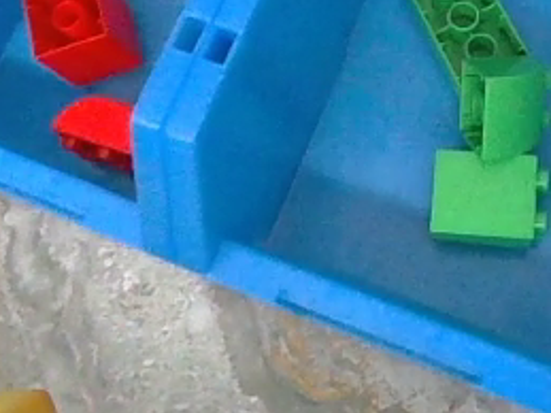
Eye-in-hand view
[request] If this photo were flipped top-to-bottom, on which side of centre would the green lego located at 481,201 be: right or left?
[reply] right
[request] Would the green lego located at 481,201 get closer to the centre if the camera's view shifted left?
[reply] no
